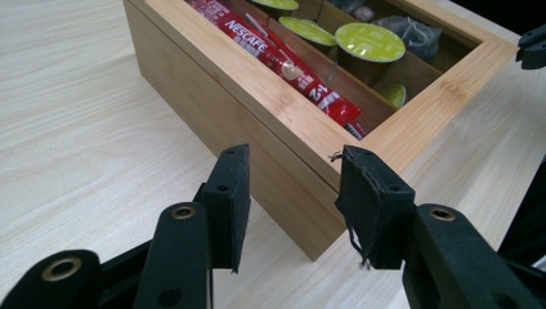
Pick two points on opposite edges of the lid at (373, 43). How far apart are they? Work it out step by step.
Actual span ≈ 5.4 cm
Edges: (335, 33), (405, 51)
Apparent span = sqrt((405 - 335)^2 + (51 - 33)^2) = 72 px
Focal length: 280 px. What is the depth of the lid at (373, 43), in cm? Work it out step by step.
Distance = focal length * actual span / apparent span = 280 * 5.4 / 72 = 21.0 cm
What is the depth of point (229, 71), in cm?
15.3
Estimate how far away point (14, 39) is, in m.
0.267
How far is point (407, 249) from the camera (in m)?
0.075
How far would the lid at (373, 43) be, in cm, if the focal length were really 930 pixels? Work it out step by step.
Distance = focal length * actual span / apparent span = 930 * 5.4 / 72 = 69.8 cm
